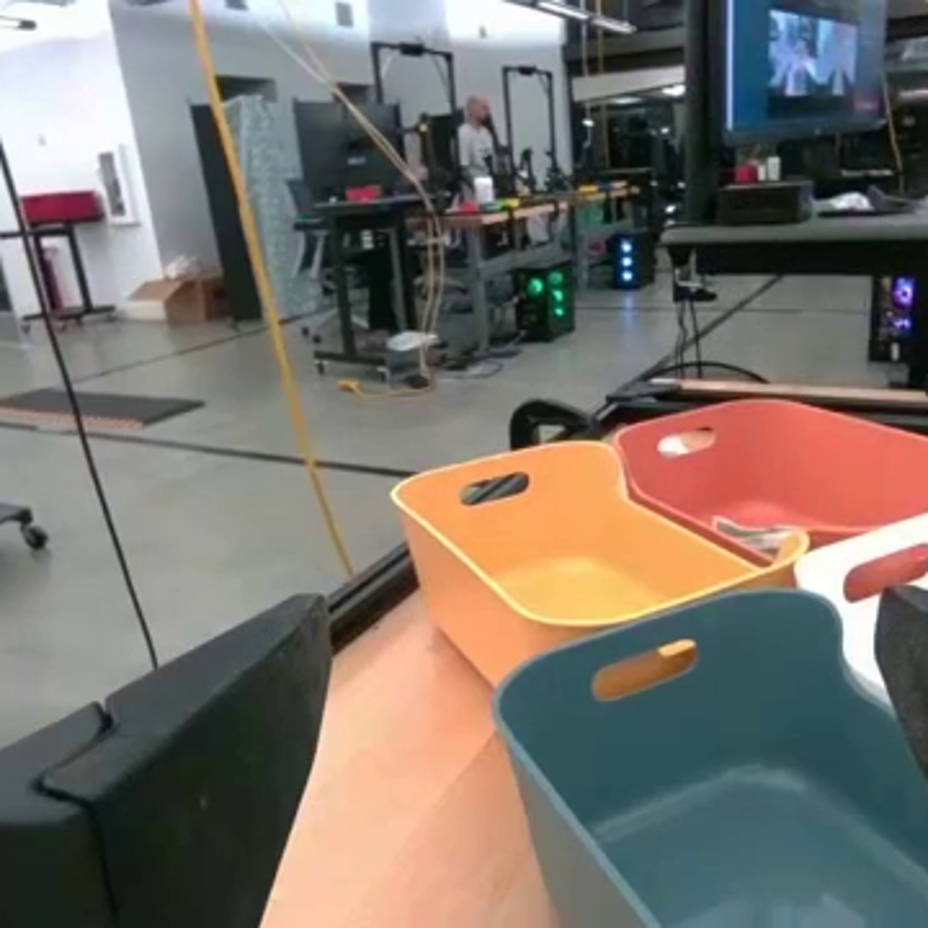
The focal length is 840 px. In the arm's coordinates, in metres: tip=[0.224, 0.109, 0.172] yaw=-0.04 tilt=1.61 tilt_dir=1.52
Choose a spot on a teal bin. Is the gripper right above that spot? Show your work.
Teal bin: at (735, 772)
Going straight down, the gripper lands: below the image
Gap right in the image ≈ 0.065 m
Gap up in the image ≈ 0.190 m
Image right, in the arm's axes = (cos(yaw), sin(yaw)) = (cos(-0.04), sin(-0.04)) = (0.999, -0.040)
Image up, in the arm's axes = (-sin(yaw), cos(yaw)) = (0.040, 0.999)
Move = gap right × image right + gap up × image up = 0.065 × (0.999, -0.040) + 0.190 × (0.040, 0.999) = (0.073, 0.187) m
Target = tip + move = (0.224, 0.109) + (0.073, 0.187) = (0.297, 0.296) m
Distance to move = √(0.073² + 0.187²) = 0.201 m
Lined up (within 0.02 m)? 0.201 ≥ 0.02, so no
